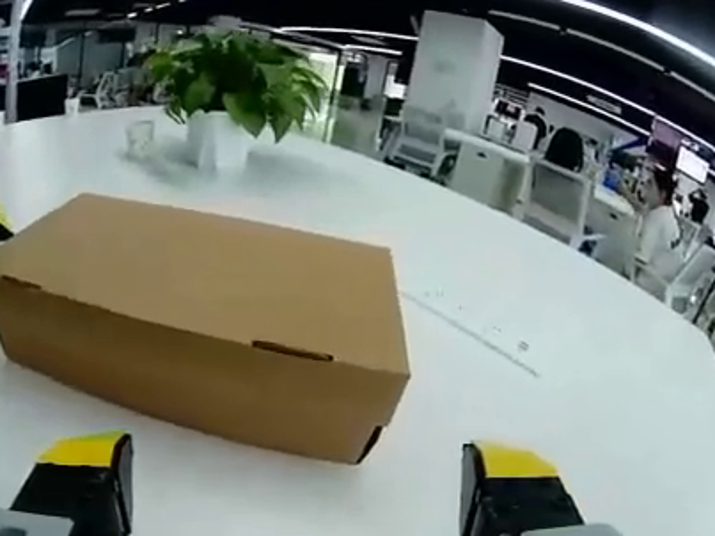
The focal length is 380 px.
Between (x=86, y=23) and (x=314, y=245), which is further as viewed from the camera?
(x=86, y=23)

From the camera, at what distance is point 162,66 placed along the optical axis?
591mm

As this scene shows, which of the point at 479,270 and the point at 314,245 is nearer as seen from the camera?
the point at 314,245

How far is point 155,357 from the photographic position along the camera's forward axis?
18.1 centimetres

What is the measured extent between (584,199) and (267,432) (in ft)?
7.02

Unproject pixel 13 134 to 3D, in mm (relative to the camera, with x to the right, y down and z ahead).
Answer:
(-1124, -464, 795)

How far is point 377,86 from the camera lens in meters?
5.61

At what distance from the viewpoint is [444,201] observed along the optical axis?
35.09 inches

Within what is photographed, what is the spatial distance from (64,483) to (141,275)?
0.16m

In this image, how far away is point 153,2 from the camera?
449.2 cm

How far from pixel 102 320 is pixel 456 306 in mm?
381

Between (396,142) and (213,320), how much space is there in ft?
11.16

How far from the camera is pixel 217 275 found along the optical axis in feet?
0.72

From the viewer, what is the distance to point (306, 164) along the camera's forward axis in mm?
911

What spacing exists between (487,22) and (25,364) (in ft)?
19.34

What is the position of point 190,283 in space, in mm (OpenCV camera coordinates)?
(-98, 9, 206)

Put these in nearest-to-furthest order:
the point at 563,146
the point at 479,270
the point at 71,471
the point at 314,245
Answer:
the point at 71,471 → the point at 314,245 → the point at 479,270 → the point at 563,146

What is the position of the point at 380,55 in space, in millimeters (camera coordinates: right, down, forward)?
(489, -3425, 5412)

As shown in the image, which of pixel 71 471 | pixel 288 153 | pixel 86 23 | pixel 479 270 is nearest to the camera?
pixel 71 471

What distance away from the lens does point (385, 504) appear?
0.667 ft

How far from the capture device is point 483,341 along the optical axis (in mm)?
393

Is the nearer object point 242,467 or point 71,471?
point 71,471

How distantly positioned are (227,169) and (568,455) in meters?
0.76
